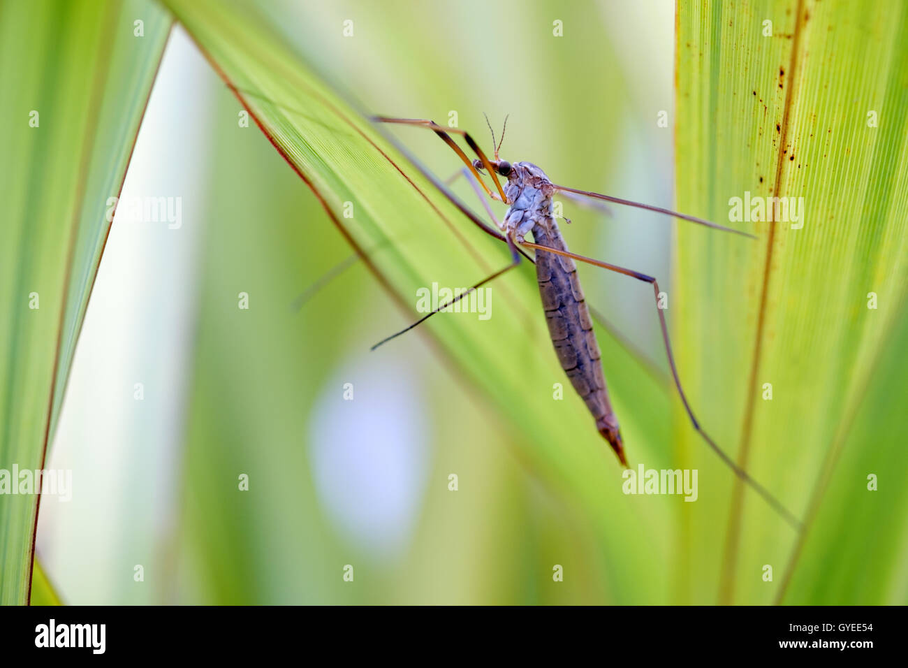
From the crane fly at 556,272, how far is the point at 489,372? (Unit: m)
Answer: around 0.013m
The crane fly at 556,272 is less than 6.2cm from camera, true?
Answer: yes
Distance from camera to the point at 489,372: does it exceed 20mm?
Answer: yes
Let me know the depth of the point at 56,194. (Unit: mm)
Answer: around 35mm
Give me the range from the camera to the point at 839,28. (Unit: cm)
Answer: around 3.1cm
